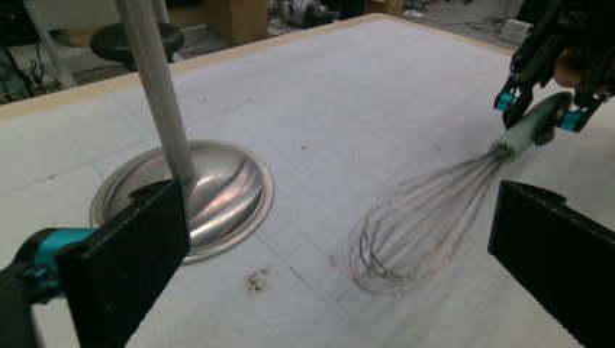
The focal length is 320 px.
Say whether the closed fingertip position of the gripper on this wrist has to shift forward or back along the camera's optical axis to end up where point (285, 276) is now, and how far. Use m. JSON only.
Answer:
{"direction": "forward", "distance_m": 0.106}

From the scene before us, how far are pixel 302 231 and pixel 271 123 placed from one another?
158 mm

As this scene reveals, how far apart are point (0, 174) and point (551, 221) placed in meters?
0.387

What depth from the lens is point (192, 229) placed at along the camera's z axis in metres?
0.235

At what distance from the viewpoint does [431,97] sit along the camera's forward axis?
0.435 m

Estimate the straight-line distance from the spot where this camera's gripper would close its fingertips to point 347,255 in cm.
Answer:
13.3

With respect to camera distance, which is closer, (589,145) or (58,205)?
(58,205)

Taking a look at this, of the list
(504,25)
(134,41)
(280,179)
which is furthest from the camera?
(504,25)

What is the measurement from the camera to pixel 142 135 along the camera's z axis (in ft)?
1.095

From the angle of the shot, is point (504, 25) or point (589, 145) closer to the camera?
point (589, 145)

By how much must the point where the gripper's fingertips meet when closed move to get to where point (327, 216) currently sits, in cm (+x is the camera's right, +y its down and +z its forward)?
(0.6, 2.8, 14.9)

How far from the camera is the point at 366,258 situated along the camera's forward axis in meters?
0.233

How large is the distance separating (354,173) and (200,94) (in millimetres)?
231

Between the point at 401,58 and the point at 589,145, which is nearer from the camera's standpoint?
the point at 589,145

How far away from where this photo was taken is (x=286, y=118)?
374 millimetres

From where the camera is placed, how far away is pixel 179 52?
2091 millimetres

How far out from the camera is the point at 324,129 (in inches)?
14.18

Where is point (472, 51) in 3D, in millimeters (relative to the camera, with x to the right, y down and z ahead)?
(309, -231, 588)

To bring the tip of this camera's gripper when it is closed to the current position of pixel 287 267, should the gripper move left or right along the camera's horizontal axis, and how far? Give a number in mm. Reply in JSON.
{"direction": "left", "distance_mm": 24}

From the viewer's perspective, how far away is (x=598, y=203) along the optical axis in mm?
292

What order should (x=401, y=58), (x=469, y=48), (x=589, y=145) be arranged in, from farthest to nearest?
(x=469, y=48) → (x=401, y=58) → (x=589, y=145)

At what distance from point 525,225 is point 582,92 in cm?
24.4

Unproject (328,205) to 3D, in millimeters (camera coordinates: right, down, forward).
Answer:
(18, 27, 272)

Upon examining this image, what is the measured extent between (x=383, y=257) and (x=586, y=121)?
7.68 inches

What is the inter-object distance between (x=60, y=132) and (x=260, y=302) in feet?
0.953

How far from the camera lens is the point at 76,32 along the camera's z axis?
1.995 m

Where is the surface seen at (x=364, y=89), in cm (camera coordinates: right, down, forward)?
(8.0, -12.0, 44.4)
